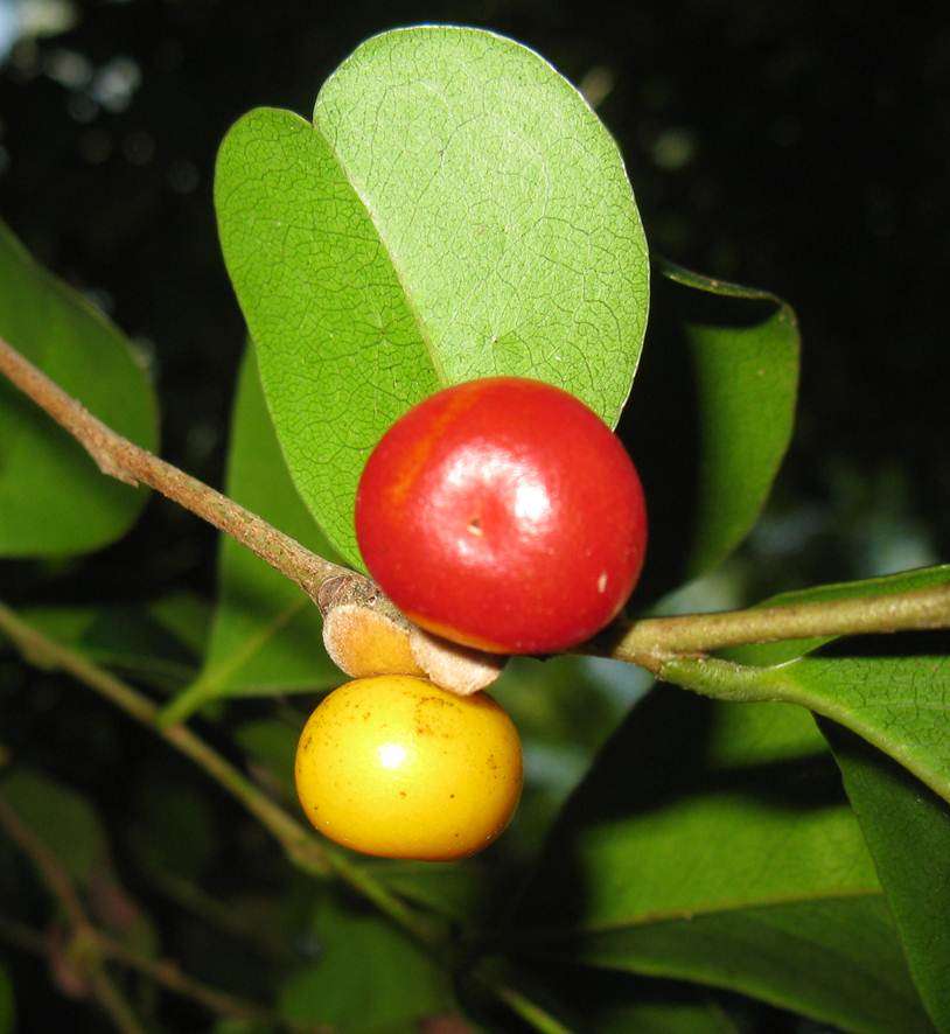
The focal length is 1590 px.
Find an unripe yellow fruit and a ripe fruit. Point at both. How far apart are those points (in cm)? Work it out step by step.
Unripe yellow fruit: pixel (407, 768), depth ≈ 6.9 cm
Ripe fruit: pixel (503, 517), depth ≈ 6.3 cm
Offset in the image plane ≈ 1.2 cm
Depth offset = 6.9 - 6.3 = 0.6 cm
Total distance = √(offset in the image plane² + depth offset²) = √(1.2² + 0.6²) = 1.3 cm
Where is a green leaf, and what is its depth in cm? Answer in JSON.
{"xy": [425, 245], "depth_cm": 8.0}
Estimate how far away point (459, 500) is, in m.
0.063
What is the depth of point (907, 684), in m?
0.072
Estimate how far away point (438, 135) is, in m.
0.079
